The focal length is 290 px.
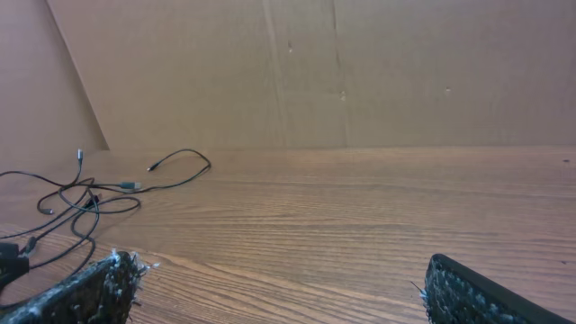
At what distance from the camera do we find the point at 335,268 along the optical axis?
33.8cm

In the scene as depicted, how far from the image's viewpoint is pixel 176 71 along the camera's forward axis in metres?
0.749

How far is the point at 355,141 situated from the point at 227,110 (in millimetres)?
327

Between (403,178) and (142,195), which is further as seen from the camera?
(142,195)

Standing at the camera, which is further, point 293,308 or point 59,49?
point 59,49

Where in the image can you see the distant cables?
(99, 203)

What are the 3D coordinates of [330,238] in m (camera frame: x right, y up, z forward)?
(0.060, -0.103, 0.388)

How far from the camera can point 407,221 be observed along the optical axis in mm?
387

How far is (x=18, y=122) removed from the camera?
0.830m

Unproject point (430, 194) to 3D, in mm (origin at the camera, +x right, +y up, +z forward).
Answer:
(216, -50, 432)

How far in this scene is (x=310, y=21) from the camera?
571mm

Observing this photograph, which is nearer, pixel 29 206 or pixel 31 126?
pixel 29 206

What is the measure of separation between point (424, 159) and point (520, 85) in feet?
0.633

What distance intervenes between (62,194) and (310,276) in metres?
0.684

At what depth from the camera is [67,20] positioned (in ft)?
2.741

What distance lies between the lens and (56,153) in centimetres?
91.5

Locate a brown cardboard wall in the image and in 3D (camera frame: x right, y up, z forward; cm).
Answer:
(315,72), at (6.3, 18.5, 60.9)

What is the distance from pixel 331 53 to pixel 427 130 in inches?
9.47

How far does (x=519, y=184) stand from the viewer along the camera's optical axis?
1.353ft
